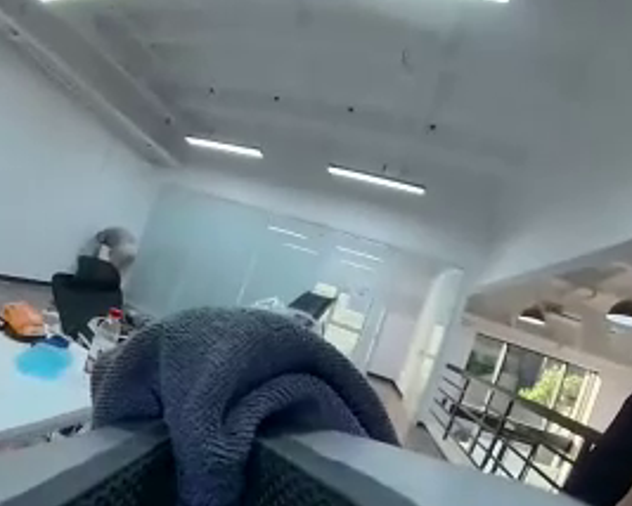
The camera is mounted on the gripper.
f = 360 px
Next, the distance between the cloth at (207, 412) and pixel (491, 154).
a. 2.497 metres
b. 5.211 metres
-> b
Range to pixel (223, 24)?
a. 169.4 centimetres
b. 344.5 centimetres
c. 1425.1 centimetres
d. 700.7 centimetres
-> b
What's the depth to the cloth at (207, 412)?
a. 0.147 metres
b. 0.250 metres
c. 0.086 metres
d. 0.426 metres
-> c
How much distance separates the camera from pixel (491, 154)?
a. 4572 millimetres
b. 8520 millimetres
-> a
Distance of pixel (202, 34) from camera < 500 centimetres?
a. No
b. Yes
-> b
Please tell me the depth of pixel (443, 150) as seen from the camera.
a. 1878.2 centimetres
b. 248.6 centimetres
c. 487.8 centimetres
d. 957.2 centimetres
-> c
